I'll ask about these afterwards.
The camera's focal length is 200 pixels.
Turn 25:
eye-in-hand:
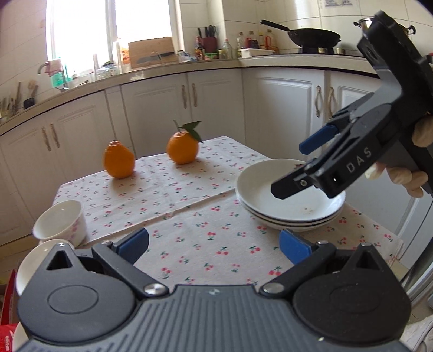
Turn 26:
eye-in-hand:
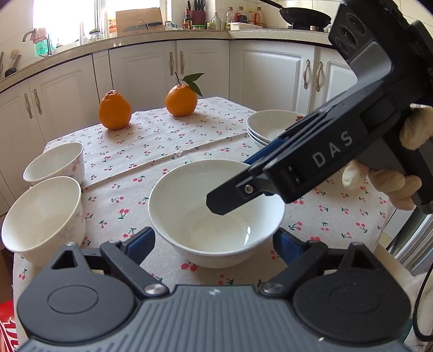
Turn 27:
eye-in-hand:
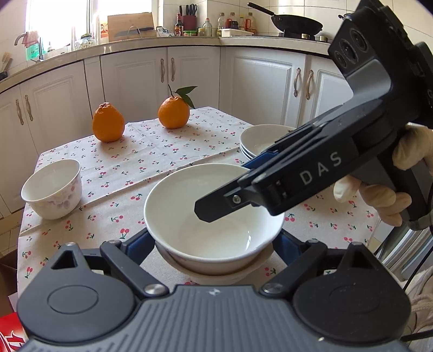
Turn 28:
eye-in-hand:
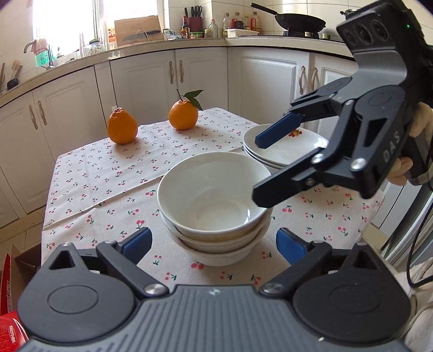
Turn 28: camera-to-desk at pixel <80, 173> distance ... 38 cm.
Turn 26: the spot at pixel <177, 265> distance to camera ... 17 cm.
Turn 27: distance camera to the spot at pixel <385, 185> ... 11 cm.
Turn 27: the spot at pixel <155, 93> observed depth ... 105 cm.
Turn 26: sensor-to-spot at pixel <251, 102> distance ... 117 cm.
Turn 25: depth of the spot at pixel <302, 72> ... 77 cm.
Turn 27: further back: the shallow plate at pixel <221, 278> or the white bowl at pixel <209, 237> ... The white bowl.
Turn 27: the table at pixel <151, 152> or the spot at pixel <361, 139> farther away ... The table at pixel <151, 152>.
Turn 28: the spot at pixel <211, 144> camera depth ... 46 cm.
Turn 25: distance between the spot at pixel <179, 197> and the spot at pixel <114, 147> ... 21 cm.
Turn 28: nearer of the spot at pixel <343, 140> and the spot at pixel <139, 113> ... The spot at pixel <343, 140>.
